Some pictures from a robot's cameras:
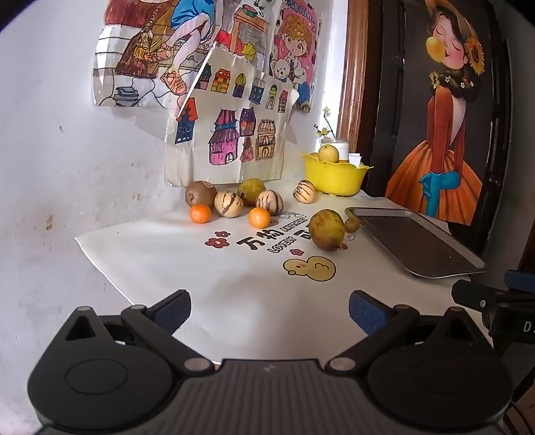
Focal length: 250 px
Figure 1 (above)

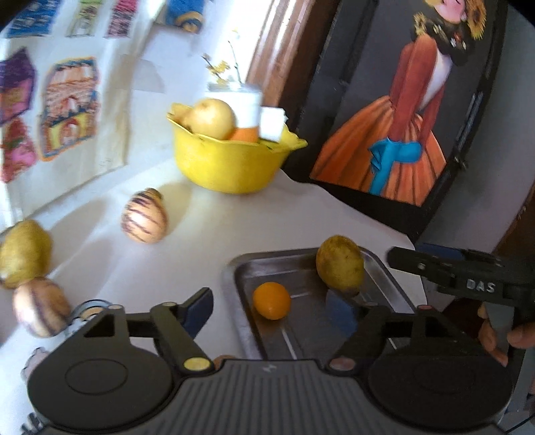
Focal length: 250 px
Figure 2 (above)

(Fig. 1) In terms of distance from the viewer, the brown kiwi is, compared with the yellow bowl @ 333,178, closer.
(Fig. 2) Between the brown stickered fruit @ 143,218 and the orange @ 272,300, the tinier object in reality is the orange.
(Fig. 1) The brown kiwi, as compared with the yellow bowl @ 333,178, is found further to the left in the image.
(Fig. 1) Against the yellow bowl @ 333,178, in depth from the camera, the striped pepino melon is closer.
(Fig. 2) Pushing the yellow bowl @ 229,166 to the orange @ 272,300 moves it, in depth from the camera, closer
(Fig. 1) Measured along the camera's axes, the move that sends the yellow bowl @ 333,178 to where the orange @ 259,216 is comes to 18.8 cm to the left, 12.0 cm down and 26.2 cm back.
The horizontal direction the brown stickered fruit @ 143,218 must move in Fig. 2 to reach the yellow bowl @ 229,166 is right.
